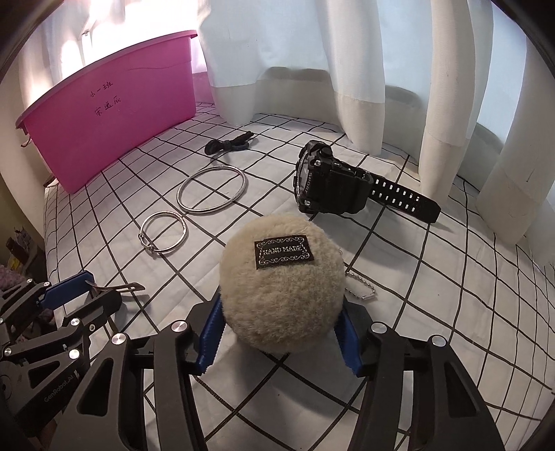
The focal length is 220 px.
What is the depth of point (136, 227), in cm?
17.5
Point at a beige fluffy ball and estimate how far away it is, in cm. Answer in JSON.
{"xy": [277, 277], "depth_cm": 8.7}
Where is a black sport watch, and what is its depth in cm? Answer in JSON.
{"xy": [326, 180], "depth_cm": 13.5}
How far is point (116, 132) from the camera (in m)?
0.246
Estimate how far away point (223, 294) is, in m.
0.092
